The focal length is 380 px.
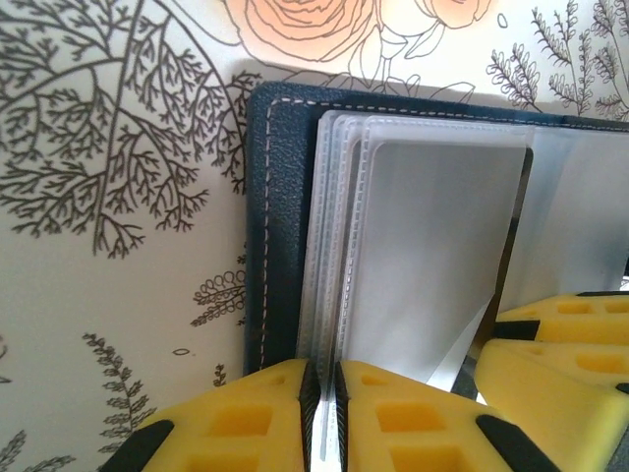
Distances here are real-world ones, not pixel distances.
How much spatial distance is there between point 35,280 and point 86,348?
16 mm

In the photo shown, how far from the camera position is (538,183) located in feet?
0.365

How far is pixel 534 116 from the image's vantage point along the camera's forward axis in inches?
4.18

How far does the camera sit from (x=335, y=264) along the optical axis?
0.082 metres

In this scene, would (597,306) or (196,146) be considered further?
(597,306)

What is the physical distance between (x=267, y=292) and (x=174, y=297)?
19mm

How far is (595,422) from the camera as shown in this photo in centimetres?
8.2

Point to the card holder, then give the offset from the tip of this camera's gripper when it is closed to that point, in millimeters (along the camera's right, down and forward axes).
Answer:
(280,197), offset (-9, -42, -18)

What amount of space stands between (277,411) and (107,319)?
37 mm

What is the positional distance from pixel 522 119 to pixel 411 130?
44 millimetres

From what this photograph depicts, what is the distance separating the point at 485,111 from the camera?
9.7cm

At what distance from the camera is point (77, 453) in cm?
7.6

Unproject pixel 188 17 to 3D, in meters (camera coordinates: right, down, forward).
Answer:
(-0.022, -0.037, 0.065)

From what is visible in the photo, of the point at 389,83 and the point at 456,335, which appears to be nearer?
the point at 389,83

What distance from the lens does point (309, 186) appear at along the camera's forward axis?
3.02 inches

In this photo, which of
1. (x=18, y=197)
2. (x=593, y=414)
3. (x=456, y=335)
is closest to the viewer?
(x=18, y=197)

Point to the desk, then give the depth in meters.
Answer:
(118, 197), 0.067 meters

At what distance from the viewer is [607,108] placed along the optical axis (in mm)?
139

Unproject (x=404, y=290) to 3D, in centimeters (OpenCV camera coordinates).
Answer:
(2.1, 1.3, 9.4)
